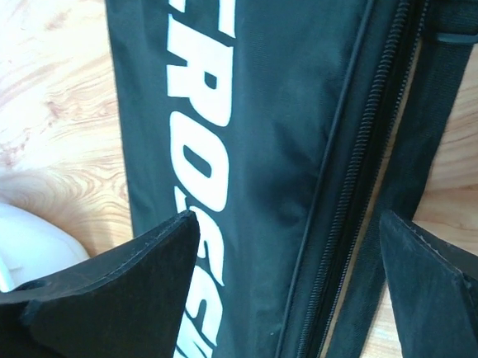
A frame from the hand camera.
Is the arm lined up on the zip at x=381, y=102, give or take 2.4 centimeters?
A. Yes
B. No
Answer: B
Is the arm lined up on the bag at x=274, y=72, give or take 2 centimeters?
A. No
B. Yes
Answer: A
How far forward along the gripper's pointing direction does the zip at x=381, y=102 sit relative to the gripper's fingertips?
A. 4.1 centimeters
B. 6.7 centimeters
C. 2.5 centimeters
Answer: C
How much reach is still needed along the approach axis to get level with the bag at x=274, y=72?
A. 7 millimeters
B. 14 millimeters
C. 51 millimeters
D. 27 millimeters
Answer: C
